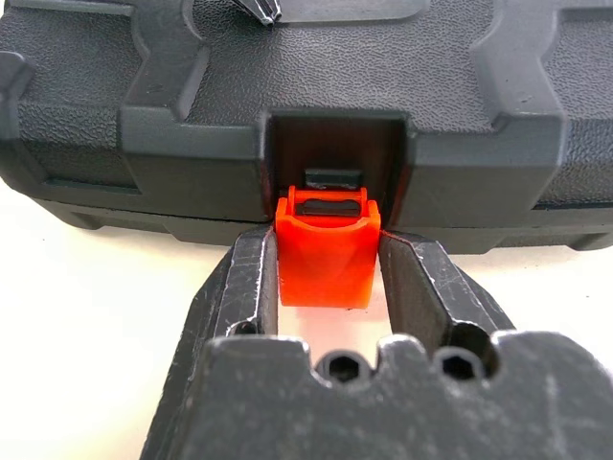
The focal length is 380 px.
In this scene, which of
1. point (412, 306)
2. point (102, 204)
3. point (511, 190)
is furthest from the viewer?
point (102, 204)

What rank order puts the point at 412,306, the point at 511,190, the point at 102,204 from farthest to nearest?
the point at 102,204
the point at 511,190
the point at 412,306

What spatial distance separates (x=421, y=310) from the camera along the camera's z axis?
0.241 ft

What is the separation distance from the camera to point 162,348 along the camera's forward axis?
0.429 ft

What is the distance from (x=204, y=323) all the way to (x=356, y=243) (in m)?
0.05

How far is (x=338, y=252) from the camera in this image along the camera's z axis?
106mm

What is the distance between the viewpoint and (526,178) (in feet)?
0.32

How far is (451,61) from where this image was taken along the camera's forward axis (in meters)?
0.11

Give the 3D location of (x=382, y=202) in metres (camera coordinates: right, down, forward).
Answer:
(0.024, -0.008, 0.116)

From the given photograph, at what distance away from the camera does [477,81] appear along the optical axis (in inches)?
4.06

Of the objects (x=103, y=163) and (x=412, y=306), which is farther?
(x=103, y=163)

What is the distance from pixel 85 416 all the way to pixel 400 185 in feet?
0.40

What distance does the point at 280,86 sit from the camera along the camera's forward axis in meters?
0.10

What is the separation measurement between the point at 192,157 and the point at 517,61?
0.304 ft

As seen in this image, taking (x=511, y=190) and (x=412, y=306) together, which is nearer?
(x=412, y=306)

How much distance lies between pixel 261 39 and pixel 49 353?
128 mm

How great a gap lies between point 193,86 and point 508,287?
123mm

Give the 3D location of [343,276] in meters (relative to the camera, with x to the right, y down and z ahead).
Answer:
(0.012, 0.014, 0.112)

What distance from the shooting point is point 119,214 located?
0.412ft

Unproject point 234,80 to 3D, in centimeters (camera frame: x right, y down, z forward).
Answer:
(-1.9, -4.2, 10.8)

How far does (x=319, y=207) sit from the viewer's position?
0.11m

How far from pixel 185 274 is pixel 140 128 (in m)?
0.06

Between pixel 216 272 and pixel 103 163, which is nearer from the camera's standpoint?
pixel 216 272
